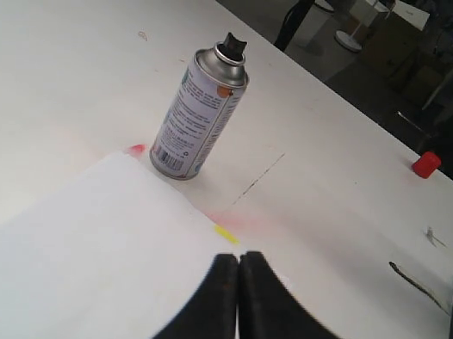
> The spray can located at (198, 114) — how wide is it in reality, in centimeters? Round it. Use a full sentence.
The span of the spray can located at (198, 114) from edge to edge is 6 centimeters.
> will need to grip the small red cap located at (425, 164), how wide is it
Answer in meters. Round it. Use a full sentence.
To fit around the small red cap located at (425, 164), the fingers should spread 0.05 meters.
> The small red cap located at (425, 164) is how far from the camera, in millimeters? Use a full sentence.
In this image, the depth of the small red cap located at (425, 164) is roughly 741 millimeters.
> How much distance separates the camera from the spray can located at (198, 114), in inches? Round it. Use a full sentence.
The spray can located at (198, 114) is at a depth of 16 inches.
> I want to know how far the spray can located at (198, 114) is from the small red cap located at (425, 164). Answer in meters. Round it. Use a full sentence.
Taking depth into account, the spray can located at (198, 114) and the small red cap located at (425, 164) are 0.50 meters apart.
